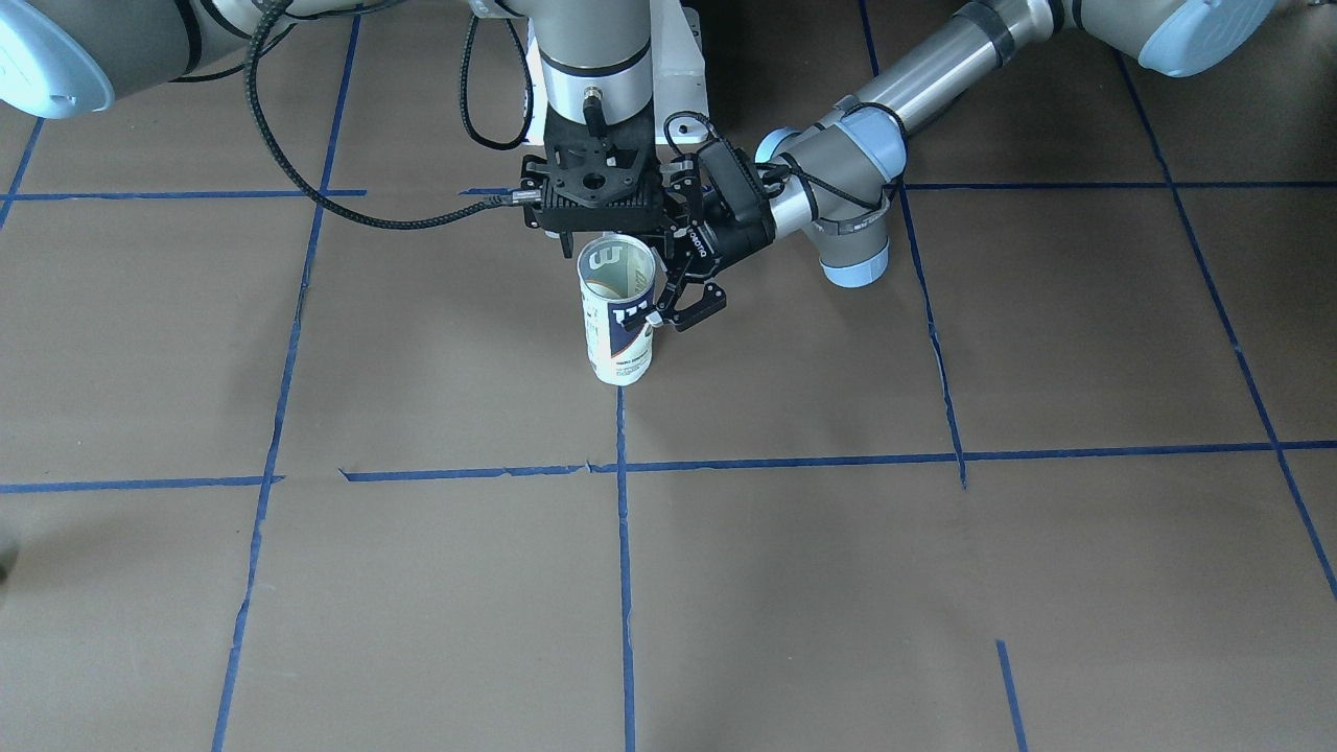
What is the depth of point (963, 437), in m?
0.87
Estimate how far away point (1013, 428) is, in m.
0.88
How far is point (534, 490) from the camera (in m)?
0.82
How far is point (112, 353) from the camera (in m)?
0.86
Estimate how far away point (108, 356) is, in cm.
86.2
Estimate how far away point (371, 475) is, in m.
0.82
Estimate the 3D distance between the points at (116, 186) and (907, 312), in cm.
106.2
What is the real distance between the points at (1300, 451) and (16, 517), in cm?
148.6
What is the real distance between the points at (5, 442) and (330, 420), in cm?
35.4
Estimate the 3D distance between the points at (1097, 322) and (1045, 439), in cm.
19.4
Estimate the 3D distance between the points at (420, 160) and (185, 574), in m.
0.59
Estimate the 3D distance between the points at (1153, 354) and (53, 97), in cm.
117.9
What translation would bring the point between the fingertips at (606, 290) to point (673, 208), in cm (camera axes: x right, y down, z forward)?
6.7, -5.7, -10.9
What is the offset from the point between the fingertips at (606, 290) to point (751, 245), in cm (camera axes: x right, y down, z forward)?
14.4, -4.1, -2.3
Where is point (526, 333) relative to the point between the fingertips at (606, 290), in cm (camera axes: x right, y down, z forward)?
-11.5, 3.2, 17.2
